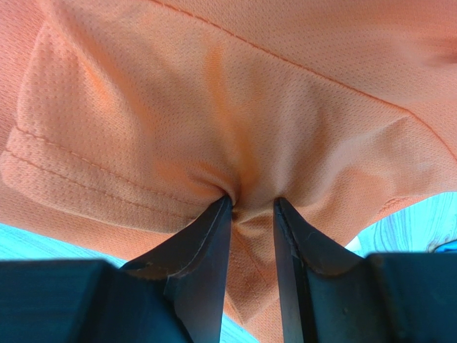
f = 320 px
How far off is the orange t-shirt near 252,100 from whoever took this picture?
127 mm or so.
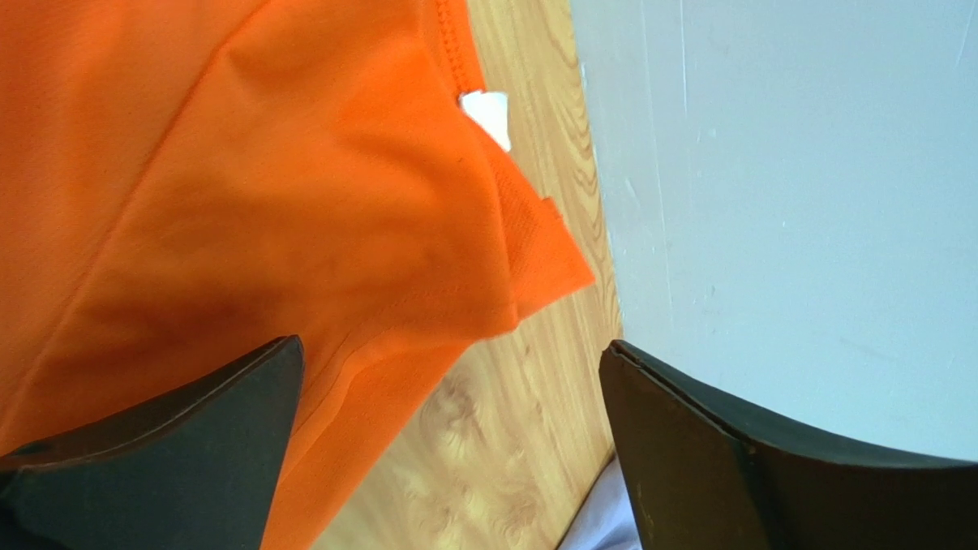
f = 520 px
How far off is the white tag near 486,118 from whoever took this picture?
206 mm or so.
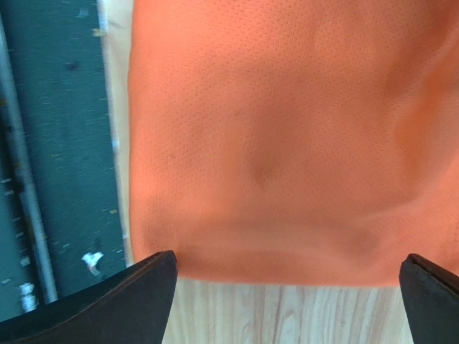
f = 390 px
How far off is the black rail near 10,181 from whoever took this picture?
146 mm or so.
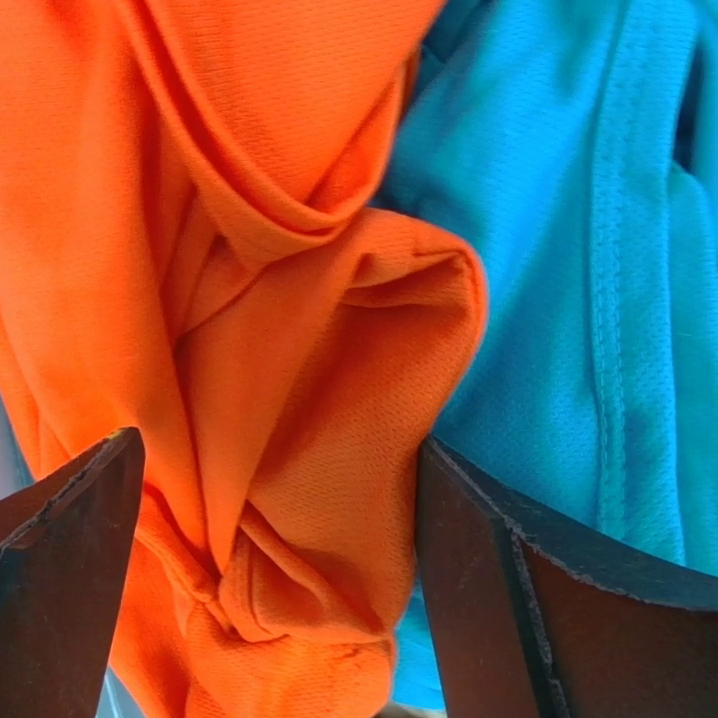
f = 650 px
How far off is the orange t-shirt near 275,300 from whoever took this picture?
137 mm or so.
